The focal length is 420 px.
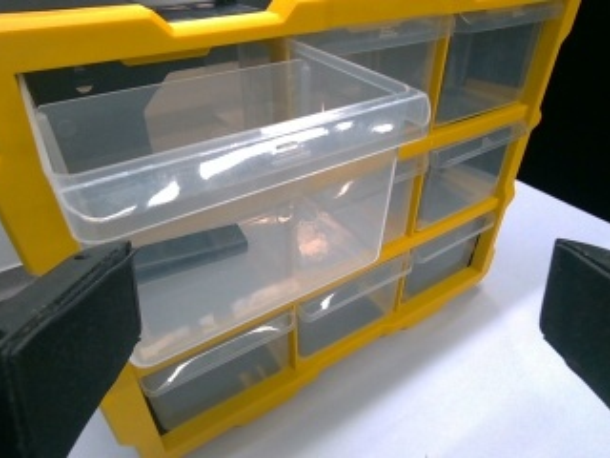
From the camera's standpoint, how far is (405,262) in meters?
0.365

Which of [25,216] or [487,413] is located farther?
[487,413]

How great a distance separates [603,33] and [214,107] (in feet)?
3.680

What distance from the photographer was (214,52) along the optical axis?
18.7cm

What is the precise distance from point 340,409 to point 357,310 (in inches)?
3.42

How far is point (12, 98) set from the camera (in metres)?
0.146

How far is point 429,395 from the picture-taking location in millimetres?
372

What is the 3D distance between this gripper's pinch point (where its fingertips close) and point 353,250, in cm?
6.6

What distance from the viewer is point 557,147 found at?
1.103m

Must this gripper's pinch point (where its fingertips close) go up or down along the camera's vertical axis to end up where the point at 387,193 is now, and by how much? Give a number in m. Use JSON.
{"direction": "up", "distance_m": 0.022}

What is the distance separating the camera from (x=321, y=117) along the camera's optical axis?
0.123 m

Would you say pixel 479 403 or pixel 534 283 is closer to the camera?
pixel 479 403

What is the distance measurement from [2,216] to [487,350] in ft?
1.351

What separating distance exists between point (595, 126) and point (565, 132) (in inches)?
2.82

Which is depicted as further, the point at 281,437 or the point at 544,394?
the point at 544,394

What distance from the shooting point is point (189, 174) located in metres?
0.103

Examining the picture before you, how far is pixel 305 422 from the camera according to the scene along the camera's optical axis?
0.351m

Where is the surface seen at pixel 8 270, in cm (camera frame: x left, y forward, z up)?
(97.3, 132.7, -13.4)

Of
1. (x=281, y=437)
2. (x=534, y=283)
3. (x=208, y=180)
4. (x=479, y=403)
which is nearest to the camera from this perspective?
(x=208, y=180)

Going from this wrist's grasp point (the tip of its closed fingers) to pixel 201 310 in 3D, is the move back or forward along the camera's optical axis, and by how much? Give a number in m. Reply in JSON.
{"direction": "forward", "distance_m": 0.038}

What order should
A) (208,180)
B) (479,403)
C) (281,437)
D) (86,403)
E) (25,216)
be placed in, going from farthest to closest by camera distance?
(479,403) > (281,437) > (25,216) > (208,180) > (86,403)

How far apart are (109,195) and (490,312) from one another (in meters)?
0.447

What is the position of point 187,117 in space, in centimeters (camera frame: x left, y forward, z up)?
(4.9, 17.3, 4.7)

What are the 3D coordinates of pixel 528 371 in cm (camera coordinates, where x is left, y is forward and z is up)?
(-21.1, 39.3, -13.4)

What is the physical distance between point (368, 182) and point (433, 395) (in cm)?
28.2

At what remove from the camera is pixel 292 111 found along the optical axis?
20.0 centimetres

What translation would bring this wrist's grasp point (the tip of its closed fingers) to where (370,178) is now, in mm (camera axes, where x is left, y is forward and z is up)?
(-19, 50, 27)
